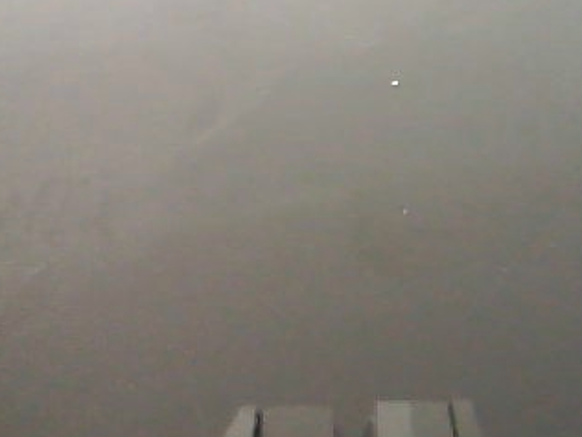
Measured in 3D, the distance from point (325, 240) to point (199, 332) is 6.7 cm.
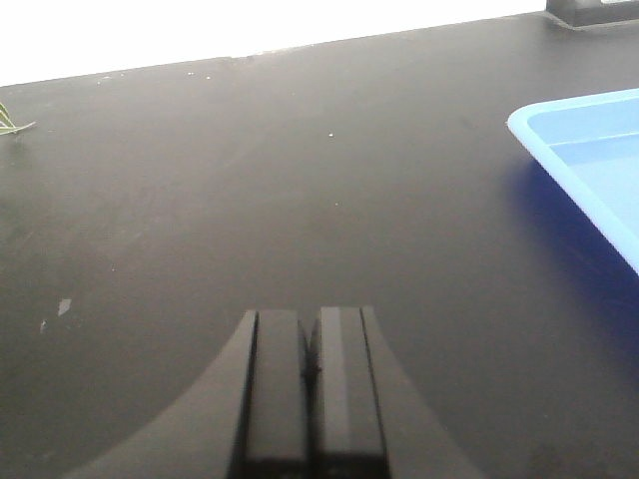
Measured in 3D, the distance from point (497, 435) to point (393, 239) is 14.6 cm.
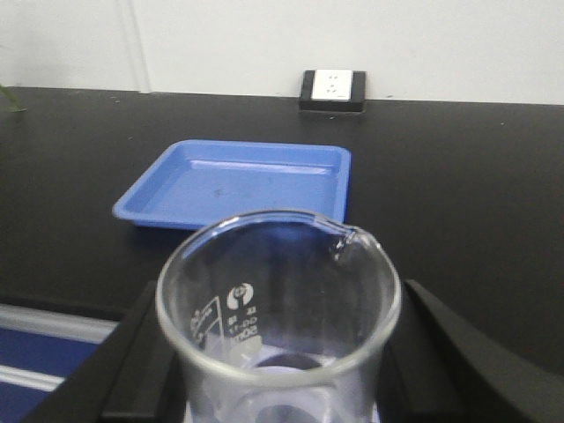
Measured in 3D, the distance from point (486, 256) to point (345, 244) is 49.5 cm.
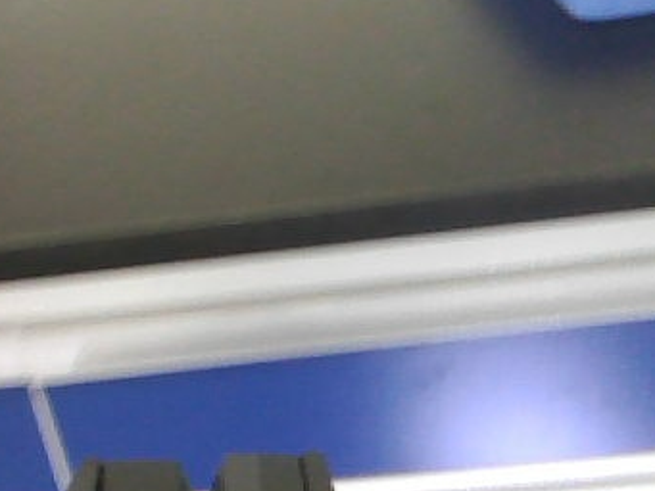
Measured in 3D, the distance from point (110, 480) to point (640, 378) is 43.6 cm.
